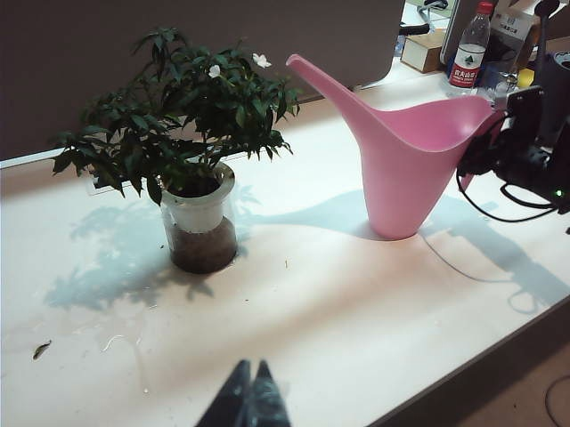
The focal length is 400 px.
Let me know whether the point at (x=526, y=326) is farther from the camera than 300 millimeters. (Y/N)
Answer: Y
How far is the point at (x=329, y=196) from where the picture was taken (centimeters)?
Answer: Approximately 75.7 centimeters
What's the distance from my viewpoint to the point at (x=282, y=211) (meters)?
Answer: Approximately 0.719 meters
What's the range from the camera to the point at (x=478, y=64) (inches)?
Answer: Approximately 41.4 inches
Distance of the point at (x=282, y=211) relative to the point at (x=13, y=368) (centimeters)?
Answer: Approximately 43.8 centimeters
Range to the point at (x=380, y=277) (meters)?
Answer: Approximately 0.611 meters
